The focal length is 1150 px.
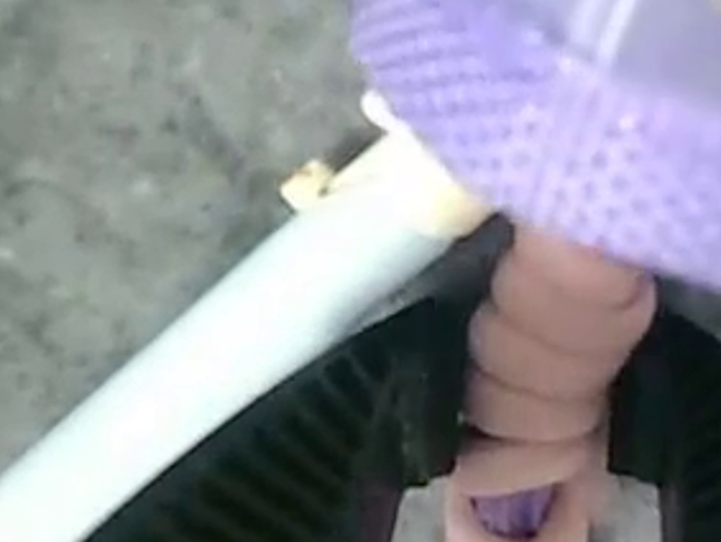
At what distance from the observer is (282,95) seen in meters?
0.114

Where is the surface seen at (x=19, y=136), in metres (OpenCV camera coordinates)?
(-0.033, -0.014, 0.120)

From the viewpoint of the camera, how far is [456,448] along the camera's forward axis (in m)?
0.119

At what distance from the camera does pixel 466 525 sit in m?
0.121

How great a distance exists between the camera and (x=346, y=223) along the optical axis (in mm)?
116

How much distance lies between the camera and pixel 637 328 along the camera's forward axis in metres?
0.108

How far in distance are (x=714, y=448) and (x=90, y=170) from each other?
0.066 metres

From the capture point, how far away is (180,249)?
123mm

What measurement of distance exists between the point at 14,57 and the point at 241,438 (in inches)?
1.70

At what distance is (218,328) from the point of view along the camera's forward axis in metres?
0.122

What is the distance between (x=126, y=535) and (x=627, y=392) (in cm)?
4.7

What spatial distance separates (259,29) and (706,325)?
55mm

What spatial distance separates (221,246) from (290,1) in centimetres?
2.7

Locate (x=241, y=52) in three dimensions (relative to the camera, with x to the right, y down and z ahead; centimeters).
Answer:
(-1.1, -2.1, 11.3)

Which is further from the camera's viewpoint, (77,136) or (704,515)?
(77,136)

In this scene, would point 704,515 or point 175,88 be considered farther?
point 175,88

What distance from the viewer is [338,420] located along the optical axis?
0.355ft

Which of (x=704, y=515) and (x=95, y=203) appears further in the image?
(x=95, y=203)

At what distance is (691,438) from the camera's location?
0.335 feet

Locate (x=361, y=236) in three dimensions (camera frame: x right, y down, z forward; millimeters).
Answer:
(0, -3, 116)
